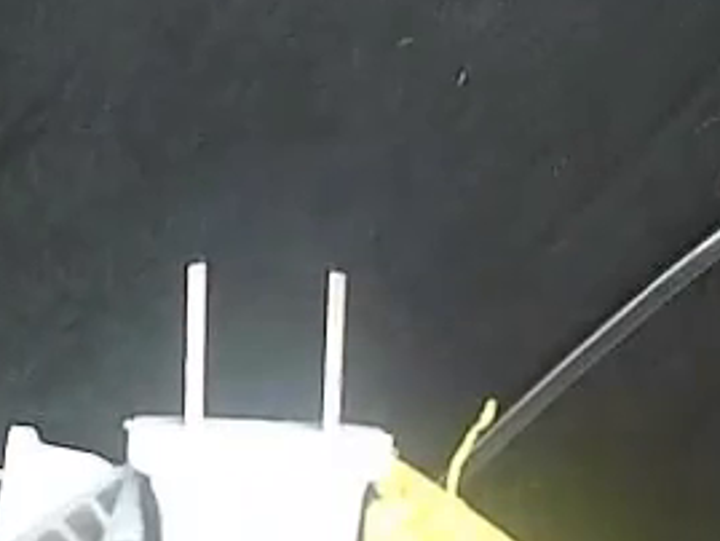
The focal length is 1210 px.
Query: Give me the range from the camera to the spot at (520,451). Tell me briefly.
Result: The spot at (520,451) is at a depth of 182 mm.
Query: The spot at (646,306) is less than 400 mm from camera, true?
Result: Yes.
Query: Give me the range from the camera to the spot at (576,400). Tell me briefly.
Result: The spot at (576,400) appears at a camera distance of 183 mm.
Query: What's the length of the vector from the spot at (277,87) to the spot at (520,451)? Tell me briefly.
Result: A string stretched from the spot at (277,87) to the spot at (520,451) would measure 65 mm.
